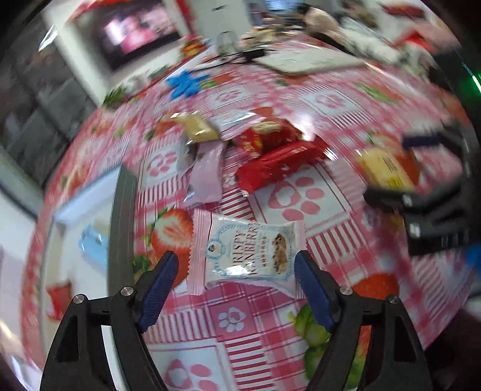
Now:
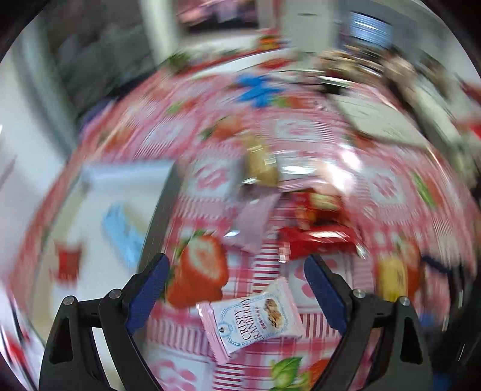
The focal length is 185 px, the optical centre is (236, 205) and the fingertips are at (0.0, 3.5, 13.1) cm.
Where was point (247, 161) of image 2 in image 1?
[187, 132]
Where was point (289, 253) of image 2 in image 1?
[251, 185]
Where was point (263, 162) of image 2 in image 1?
[199, 123]
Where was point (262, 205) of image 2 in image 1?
[210, 157]
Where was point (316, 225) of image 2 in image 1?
[269, 150]
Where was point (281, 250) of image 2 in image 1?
[243, 188]
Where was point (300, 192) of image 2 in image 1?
[243, 132]
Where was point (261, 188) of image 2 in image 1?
[205, 146]
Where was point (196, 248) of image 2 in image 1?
[163, 227]
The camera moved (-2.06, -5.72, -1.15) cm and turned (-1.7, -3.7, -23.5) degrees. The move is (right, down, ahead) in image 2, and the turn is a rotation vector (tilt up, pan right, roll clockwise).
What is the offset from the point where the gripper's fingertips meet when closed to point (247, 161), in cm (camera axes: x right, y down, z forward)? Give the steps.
Match in image 1: (187, 132)
Lens distortion: too large to triangulate
Depth by eye: about 21.8 cm
Right of the camera = (x - centre x) * depth / focal length = (247 - 236) * 21.8 / 185 = 1.3 cm
Down from the camera = (y - centre y) * depth / focal length = (161 - 205) * 21.8 / 185 = -5.2 cm
From the fingertips = (right, down, depth) - fingertips = (1.3, -5.2, 21.8) - (0.0, 3.5, 13.1) = (1.3, -8.7, 8.7) cm
Would the fingertips close on that exact spot? no
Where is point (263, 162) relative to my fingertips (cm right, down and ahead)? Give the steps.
Match in image 1: (199, 123)
Lens distortion: too large to triangulate
Depth by eye: about 21.2 cm
Right of the camera = (x - centre x) * depth / focal length = (263 - 236) * 21.2 / 185 = 3.1 cm
Down from the camera = (y - centre y) * depth / focal length = (162 - 205) * 21.2 / 185 = -4.9 cm
From the fingertips = (right, down, depth) - fingertips = (3.1, -4.9, 21.2) - (0.0, 3.5, 13.1) = (3.1, -8.4, 8.1) cm
Would the fingertips close on that exact spot? no
